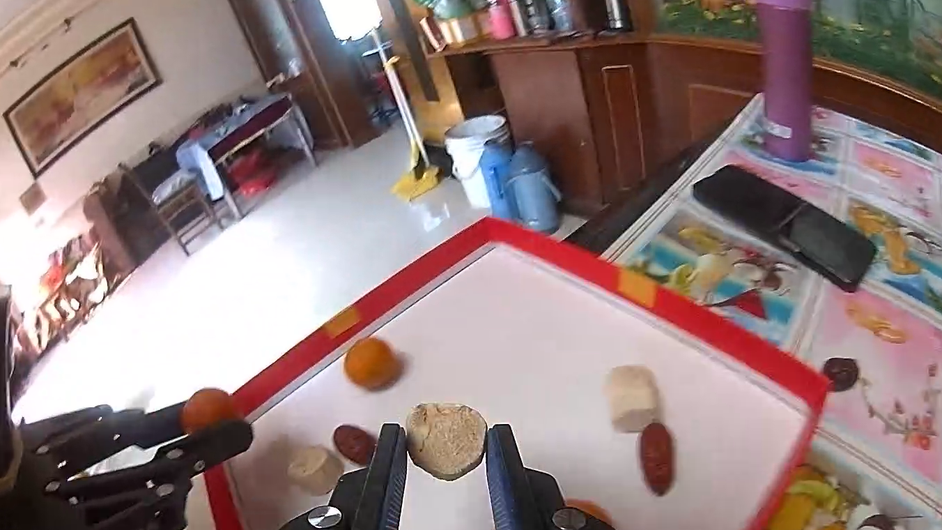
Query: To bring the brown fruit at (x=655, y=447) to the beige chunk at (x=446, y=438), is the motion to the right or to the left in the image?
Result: Left.
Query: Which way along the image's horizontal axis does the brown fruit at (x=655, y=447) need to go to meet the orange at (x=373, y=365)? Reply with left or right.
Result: Left.
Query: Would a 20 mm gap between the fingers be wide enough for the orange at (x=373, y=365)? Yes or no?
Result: No.
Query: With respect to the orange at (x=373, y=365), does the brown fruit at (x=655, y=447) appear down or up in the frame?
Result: Down.
